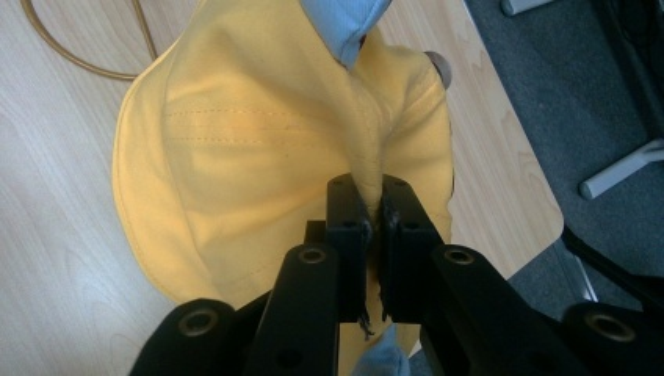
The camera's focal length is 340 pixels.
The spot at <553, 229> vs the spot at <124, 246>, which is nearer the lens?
The spot at <124, 246> is closer to the camera.

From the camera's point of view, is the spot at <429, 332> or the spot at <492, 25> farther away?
The farther one is the spot at <492, 25>.

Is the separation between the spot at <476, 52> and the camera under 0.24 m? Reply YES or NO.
NO

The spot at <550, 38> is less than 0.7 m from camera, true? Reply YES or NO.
NO

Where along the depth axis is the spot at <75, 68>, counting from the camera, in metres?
It's 0.276 m away.

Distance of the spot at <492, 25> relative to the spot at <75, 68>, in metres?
Close to 1.313 m.

